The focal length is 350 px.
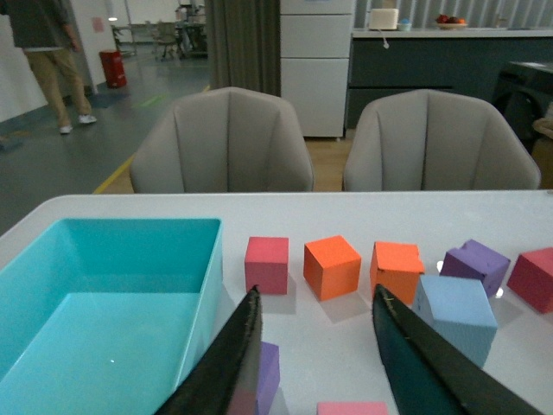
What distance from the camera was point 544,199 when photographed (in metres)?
0.731

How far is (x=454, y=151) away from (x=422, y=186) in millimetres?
124

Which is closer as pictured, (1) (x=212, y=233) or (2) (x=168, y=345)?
(2) (x=168, y=345)

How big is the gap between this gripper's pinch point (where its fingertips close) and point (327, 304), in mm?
391

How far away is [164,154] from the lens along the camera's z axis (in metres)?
0.925

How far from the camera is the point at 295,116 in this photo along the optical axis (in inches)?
36.65

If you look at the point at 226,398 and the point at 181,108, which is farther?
the point at 181,108

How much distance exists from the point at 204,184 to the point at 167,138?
0.527 ft

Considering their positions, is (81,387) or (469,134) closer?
(81,387)

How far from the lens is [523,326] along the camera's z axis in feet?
1.425

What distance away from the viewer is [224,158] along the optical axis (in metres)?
0.978

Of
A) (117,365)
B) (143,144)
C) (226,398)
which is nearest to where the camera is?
(226,398)

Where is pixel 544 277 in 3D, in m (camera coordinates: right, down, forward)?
(0.345, 0.084, 0.439)

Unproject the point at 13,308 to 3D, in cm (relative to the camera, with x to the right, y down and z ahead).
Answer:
(-30.4, 11.1, 39.6)

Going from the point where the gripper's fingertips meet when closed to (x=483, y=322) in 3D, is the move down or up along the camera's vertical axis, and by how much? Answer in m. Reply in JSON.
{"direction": "down", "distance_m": 0.077}

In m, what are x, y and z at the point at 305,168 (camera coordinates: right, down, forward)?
(0.072, -0.110, 0.858)

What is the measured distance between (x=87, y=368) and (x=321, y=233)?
1.330ft

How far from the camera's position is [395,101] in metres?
0.951

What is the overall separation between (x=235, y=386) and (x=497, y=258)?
0.495 m

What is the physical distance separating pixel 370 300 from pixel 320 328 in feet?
0.289

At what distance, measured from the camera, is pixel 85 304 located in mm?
476

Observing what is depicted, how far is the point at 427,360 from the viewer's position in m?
0.069

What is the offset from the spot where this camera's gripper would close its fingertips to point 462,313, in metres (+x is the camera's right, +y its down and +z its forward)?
(0.163, 0.072, 0.215)

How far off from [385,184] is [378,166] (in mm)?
67

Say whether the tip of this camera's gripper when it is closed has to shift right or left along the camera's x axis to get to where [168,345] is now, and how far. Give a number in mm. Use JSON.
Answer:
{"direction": "left", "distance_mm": 141}

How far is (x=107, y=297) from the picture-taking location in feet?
1.596

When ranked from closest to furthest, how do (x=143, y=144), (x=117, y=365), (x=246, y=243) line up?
(x=117, y=365) → (x=246, y=243) → (x=143, y=144)
